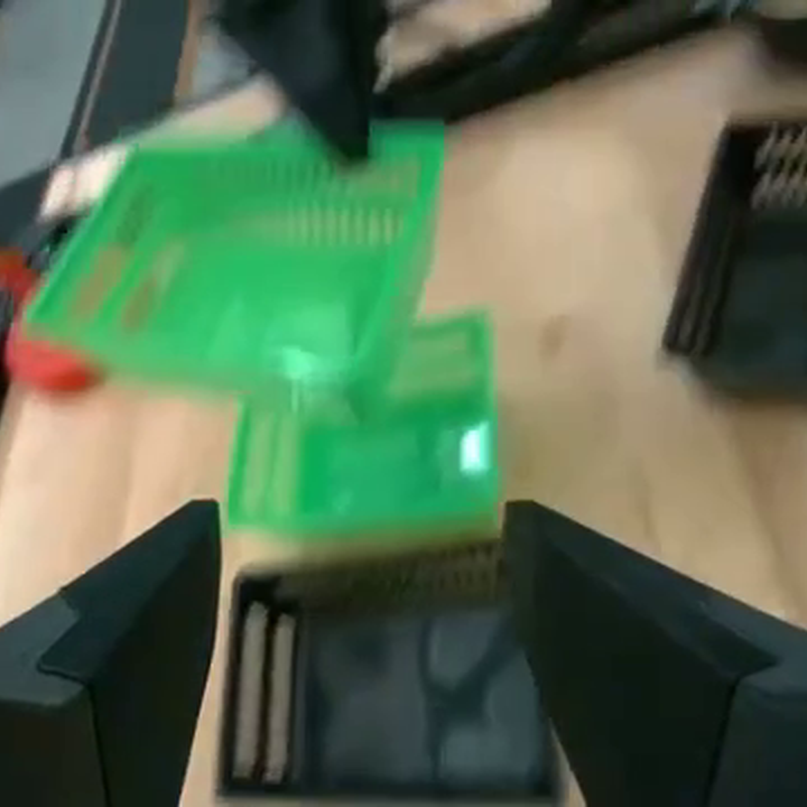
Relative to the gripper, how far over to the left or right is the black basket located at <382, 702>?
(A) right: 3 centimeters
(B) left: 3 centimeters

(A) right: 3 centimeters

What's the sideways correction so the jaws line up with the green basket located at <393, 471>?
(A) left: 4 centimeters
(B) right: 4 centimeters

(B) right: 4 centimeters

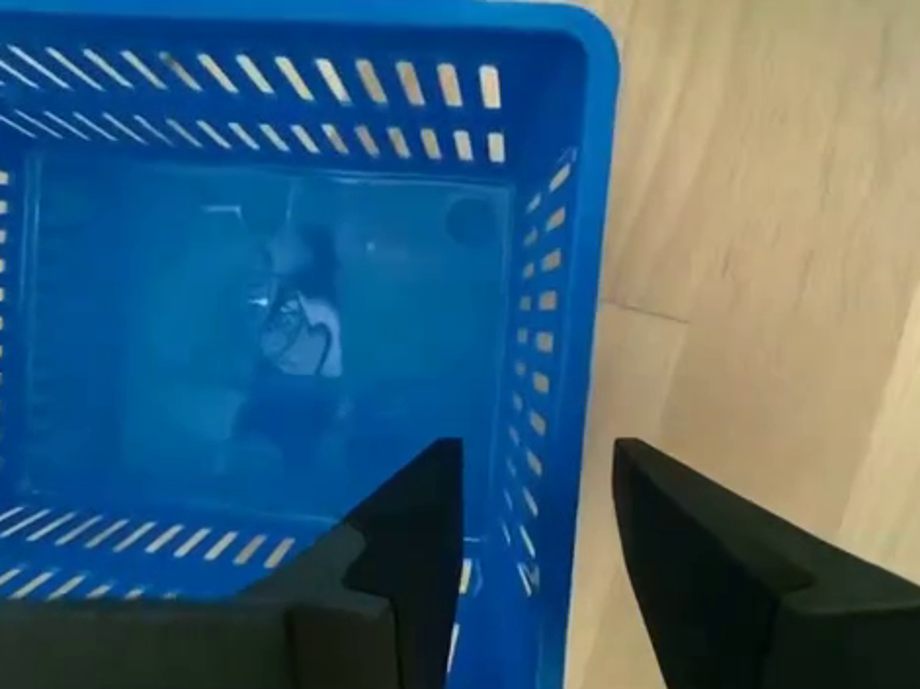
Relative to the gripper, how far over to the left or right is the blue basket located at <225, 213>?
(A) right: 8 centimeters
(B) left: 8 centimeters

(B) left: 8 centimeters

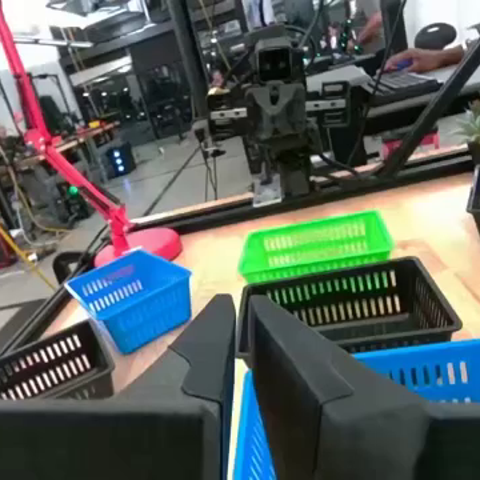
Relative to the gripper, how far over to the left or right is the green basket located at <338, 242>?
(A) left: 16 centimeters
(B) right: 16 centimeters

(B) right: 16 centimeters

